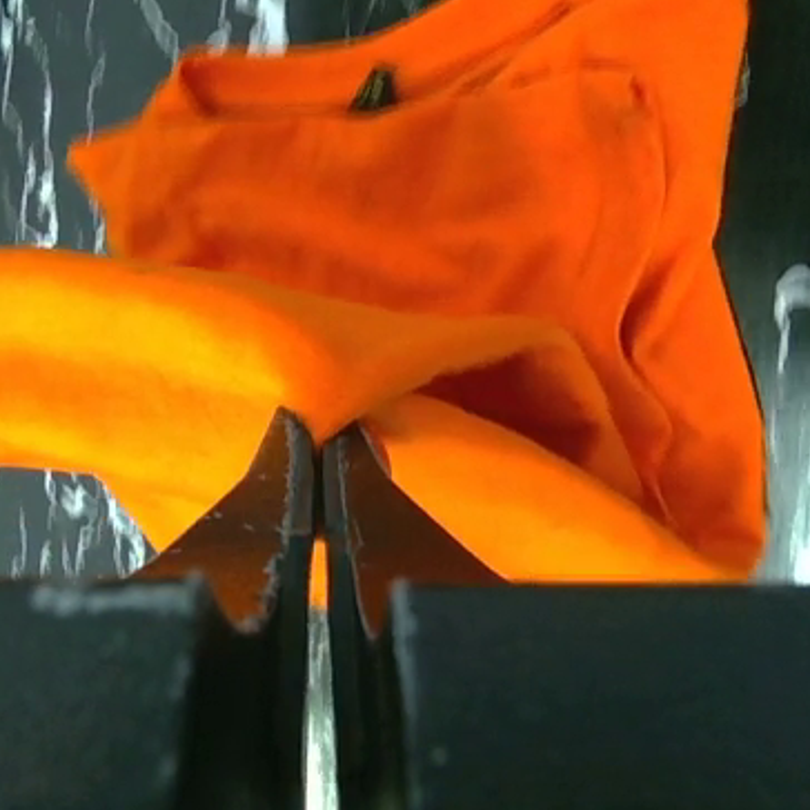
Question: How much left-right adjustment before the fingers are lined up with the orange cloth at (470, 268) (cm)?
Answer: 4 centimetres right

Question: Along the gripper's pointing direction, would the orange cloth at (470, 268) lie beyond a 7 centimetres advance? Return a boolean.
Answer: true

